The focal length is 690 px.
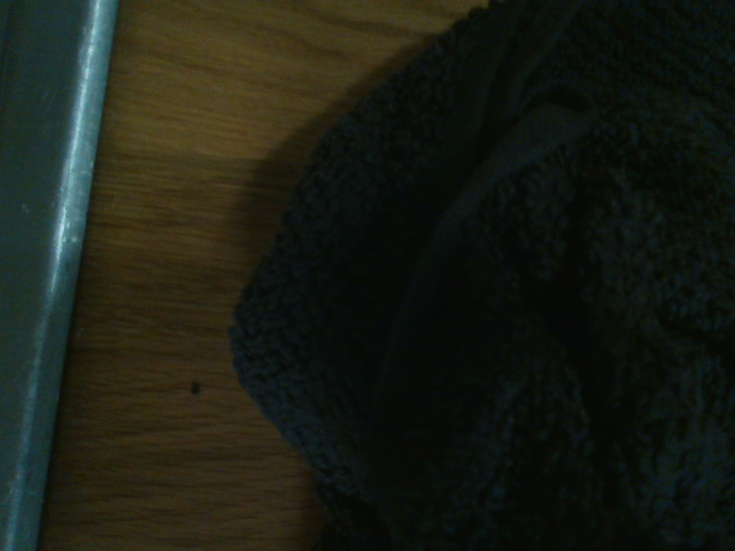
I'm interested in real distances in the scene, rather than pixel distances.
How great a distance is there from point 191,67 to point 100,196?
0.04m

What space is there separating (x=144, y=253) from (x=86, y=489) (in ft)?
0.20

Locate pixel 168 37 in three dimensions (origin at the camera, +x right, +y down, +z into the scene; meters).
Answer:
(-0.050, -0.058, 0.175)

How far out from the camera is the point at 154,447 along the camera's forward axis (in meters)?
0.18

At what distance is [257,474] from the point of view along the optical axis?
18.0 centimetres

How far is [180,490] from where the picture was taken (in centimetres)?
17.8

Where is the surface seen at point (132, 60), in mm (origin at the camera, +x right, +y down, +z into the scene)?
(-59, -52, 175)

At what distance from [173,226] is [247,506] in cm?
7.4

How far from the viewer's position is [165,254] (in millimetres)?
176

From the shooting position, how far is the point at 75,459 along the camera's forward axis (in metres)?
0.17

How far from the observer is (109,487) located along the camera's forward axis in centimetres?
17.6

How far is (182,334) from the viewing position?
177 mm

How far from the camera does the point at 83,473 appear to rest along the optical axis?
0.17 m

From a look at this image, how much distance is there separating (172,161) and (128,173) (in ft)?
0.04

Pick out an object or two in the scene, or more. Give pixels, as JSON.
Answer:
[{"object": "dark cloth", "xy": [517, 321]}]
